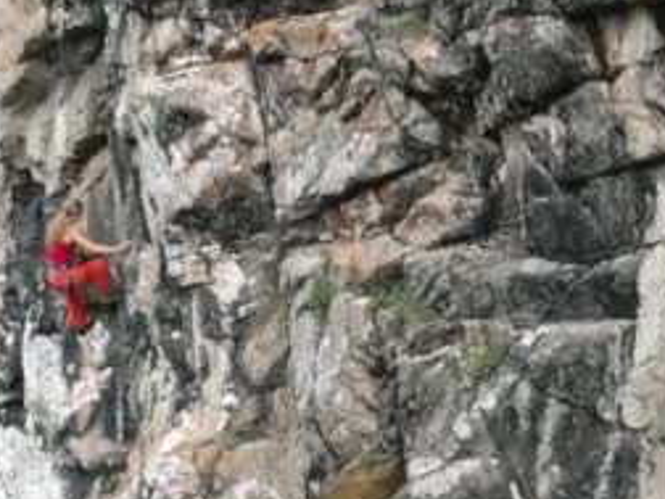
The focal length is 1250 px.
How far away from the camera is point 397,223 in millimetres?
12663

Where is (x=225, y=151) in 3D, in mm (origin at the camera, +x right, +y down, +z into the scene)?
(-1125, -1022, 13194)

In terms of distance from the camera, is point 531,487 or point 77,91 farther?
point 77,91

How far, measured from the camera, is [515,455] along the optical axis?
10.9 meters

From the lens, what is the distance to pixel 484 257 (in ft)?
39.4

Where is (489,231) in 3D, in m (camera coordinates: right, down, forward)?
(1.53, -0.18, 12.35)

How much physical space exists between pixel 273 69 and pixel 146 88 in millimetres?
1429

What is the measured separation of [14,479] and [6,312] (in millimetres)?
2274

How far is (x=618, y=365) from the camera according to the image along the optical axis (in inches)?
422

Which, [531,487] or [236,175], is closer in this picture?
[531,487]

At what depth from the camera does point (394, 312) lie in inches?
474

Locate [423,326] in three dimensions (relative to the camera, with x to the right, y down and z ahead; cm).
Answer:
(85, 72, 1174)

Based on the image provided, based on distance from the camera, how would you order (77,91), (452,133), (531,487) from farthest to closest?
(77,91) → (452,133) → (531,487)

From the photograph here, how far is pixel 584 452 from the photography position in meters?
10.7

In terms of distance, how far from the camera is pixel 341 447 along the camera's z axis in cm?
1184

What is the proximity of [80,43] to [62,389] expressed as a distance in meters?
4.41

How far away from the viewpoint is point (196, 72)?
13.7 meters

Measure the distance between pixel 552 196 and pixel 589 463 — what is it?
8.21 ft

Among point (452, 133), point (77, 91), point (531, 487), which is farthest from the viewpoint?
point (77, 91)

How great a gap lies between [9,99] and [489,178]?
278 inches

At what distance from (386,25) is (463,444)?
4619 mm

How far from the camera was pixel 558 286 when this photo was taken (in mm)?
11403
